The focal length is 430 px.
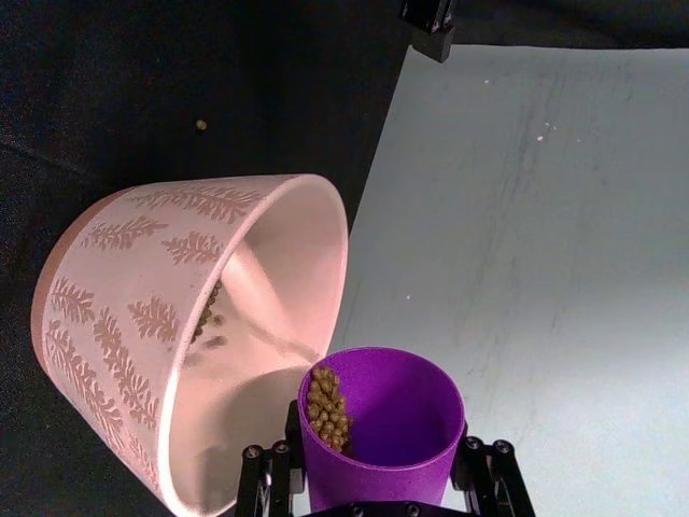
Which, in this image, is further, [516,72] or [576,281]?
[516,72]

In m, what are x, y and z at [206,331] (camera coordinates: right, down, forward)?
(-0.074, 0.039, 0.229)

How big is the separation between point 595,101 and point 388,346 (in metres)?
0.542

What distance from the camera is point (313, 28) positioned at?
11.00 inches

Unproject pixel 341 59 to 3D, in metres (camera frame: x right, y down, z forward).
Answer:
(-0.001, -0.158, 0.334)

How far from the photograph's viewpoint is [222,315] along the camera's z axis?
232mm

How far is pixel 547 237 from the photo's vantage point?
0.695 meters

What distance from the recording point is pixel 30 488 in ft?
0.571

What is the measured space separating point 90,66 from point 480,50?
0.775 metres

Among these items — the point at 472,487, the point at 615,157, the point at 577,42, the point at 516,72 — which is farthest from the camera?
the point at 516,72

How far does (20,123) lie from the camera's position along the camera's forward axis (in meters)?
0.131

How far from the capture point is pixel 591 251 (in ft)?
2.218

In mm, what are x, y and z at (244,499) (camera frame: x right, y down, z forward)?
(-28, 69, 120)

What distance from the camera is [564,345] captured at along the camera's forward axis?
66.7 cm

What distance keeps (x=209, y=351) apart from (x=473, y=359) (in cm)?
56.6

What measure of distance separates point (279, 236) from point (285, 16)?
13.5 centimetres

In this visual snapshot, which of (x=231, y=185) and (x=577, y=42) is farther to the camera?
(x=577, y=42)

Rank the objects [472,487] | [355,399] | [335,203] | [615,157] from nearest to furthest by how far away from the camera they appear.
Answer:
[472,487] → [355,399] → [335,203] → [615,157]

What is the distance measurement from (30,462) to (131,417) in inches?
3.66

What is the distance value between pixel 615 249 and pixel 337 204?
64.5 centimetres

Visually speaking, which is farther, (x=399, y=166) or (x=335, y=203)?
(x=399, y=166)

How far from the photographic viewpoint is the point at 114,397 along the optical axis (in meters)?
0.122

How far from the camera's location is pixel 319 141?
0.335 m
